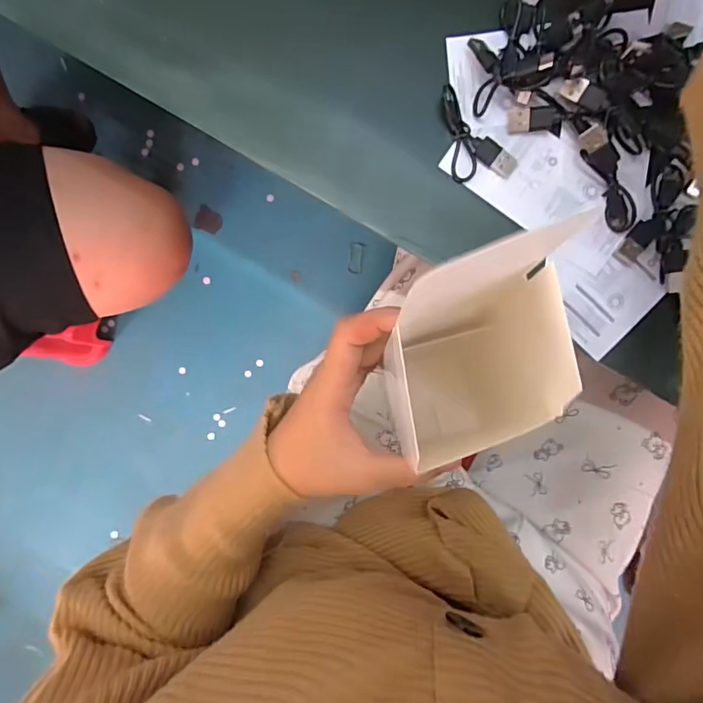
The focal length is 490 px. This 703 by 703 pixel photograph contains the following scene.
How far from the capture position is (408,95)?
1.003 ft

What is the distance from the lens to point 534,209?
0.30m

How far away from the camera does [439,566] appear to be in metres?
0.38

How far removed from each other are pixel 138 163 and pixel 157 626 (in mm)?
1007

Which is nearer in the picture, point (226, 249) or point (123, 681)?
point (123, 681)

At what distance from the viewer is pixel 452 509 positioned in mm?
410

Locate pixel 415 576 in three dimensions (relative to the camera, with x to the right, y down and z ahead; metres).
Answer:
(0.050, 0.176, 0.382)

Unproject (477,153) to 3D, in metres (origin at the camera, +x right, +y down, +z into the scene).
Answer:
(0.077, -0.121, 0.299)

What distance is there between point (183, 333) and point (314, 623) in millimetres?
922

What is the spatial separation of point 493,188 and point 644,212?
0.307 feet

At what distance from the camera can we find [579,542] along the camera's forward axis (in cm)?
44.7

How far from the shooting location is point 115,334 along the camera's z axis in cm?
107.3

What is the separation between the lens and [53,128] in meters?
0.84

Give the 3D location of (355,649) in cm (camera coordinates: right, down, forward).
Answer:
(0.2, 14.9, 24.5)

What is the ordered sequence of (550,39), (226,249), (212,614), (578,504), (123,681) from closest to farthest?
(123,681)
(550,39)
(212,614)
(578,504)
(226,249)

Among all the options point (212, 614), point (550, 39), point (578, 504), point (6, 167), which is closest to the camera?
point (550, 39)

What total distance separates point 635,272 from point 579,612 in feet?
0.98

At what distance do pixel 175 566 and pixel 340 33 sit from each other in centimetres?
35.4

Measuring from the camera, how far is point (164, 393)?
1154mm

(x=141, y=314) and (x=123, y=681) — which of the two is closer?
(x=123, y=681)

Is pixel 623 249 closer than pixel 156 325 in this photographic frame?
Yes

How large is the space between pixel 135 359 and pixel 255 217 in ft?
1.39

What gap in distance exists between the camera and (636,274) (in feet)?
1.00
